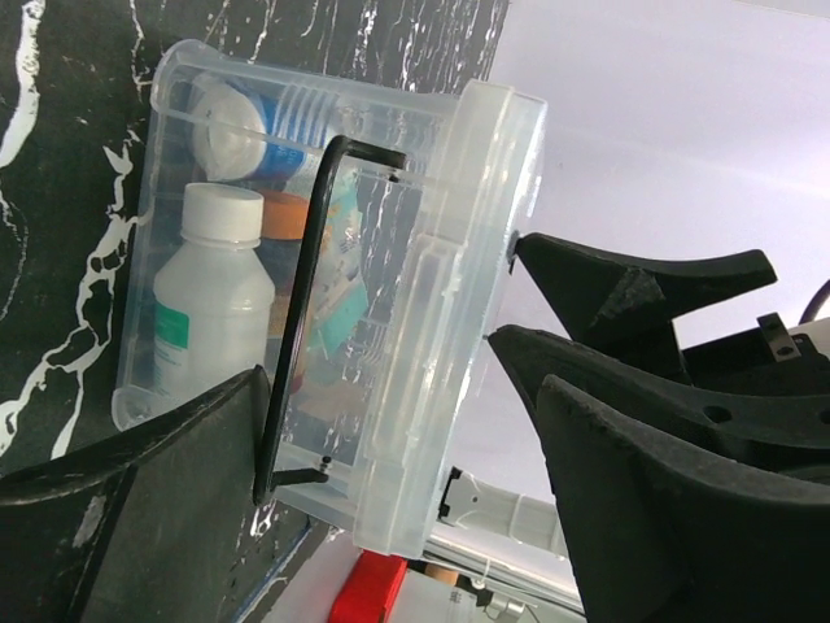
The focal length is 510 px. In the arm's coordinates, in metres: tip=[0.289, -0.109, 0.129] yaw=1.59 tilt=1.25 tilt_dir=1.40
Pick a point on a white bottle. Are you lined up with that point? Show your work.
White bottle: at (214, 288)
Going straight down, the gripper lands at: (399, 379)
Gap right in the image ≈ 0.020 m (measured in the arm's xy plane; from this camera angle, the point appears left of the landing spot)
Gap up in the image ≈ -0.020 m (measured in the arm's xy plane; from this camera angle, the point appears above the landing spot)
Image right, in the arm's axes = (cos(yaw), sin(yaw)) = (cos(1.59), sin(1.59)) = (-0.019, 1.000)
Image up, in the arm's axes = (-sin(yaw), cos(yaw)) = (-1.000, -0.019)
Move = gap right × image right + gap up × image up = 0.020 × (-0.019, 1.000) + (-0.020) × (-1.000, -0.019) = (0.020, 0.020) m
New position = tip + move = (0.289, -0.109) + (0.020, 0.020) = (0.309, -0.089) m
Distance to move = √(0.020² + 0.020²) = 0.028 m
Lined up (within 0.02 m)? 0.028 ≥ 0.02, so no
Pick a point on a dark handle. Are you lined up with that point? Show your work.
Dark handle: at (266, 480)
Going straight down, the gripper lands at: (399, 379)
Gap right in the image ≈ -0.038 m
Gap up in the image ≈ -0.001 m
Image right, in the arm's axes = (cos(yaw), sin(yaw)) = (cos(1.59), sin(1.59)) = (-0.019, 1.000)
Image up, in the arm's axes = (-sin(yaw), cos(yaw)) = (-1.000, -0.019)
Move = gap right × image right + gap up × image up = -0.038 × (-0.019, 1.000) + (-0.001) × (-1.000, -0.019) = (0.002, -0.038) m
New position = tip + move = (0.289, -0.109) + (0.002, -0.038) = (0.291, -0.147) m
Distance to move = √(0.002² + (-0.038)²) = 0.038 m
Lined up (within 0.02 m)? 0.038 ≥ 0.02, so no
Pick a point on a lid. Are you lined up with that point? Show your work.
Lid: at (221, 213)
Going straight down, the gripper lands at: (399, 379)
Gap right in the image ≈ 0.041 m (measured in the arm's xy plane; from this camera angle, the point appears left of the landing spot)
Gap up in the image ≈ -0.003 m
Image right, in the arm's axes = (cos(yaw), sin(yaw)) = (cos(1.59), sin(1.59)) = (-0.019, 1.000)
Image up, in the arm's axes = (-sin(yaw), cos(yaw)) = (-1.000, -0.019)
Move = gap right × image right + gap up × image up = 0.041 × (-0.019, 1.000) + (-0.003) × (-1.000, -0.019) = (0.002, 0.041) m
New position = tip + move = (0.289, -0.109) + (0.002, 0.041) = (0.291, -0.068) m
Distance to move = √(0.002² + 0.041²) = 0.041 m
Lined up (within 0.02 m)? 0.041 ≥ 0.02, so no
